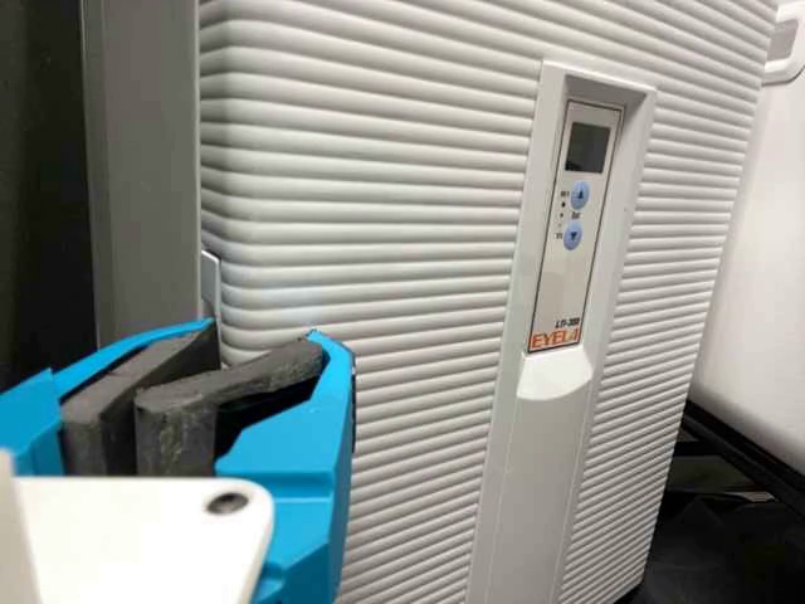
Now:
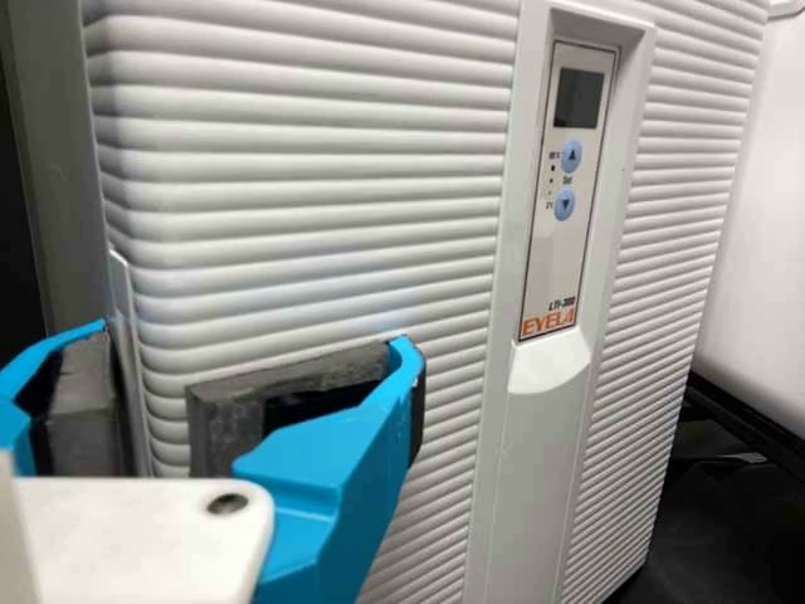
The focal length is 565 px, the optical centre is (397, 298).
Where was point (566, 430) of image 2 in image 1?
[568, 439]
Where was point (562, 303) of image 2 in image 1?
[568, 323]
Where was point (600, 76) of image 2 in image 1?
[607, 129]
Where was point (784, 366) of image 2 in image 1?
[775, 398]
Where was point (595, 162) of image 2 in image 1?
[601, 202]
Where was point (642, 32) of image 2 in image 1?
[644, 94]
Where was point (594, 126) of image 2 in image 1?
[600, 171]
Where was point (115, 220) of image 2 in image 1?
[211, 227]
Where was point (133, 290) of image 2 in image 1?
[222, 282]
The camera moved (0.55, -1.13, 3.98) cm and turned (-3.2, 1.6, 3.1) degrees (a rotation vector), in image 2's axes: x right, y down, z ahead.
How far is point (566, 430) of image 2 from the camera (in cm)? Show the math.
In image 1: (568, 439)
Lens distortion: small
Without the rotation = (568, 439) rotated by (3.2, -1.6, -3.1) degrees = (555, 396)
Shift in y = 396 - 430 = -34 px
Pixels from centre = 396 - 298 = 98 px
Depth = (focal length * move down - pixels from centre * move ahead) / shift = (565 * (-1.13) - 98 * 3.98) / (-34) = (-638.45 - 390.04) / (-34) = -1028.49 / (-34) = 30.2 cm
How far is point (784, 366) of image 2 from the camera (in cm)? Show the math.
In image 1: (775, 398)
Lens distortion: small
Without the rotation = (775, 398) rotated by (3.2, -1.6, -3.1) degrees = (754, 345)
Shift in x = 754 - 784 = -30 px
Pixels from centre = 754 - 397 = 357 px
Depth = (focal length * move right - pixels from centre * move ahead) / shift = (565 * 0.55 - 357 * 3.98) / (-30) = (310.75 - 1420.86) / (-30) = -1110.11 / (-30) = 37.0 cm
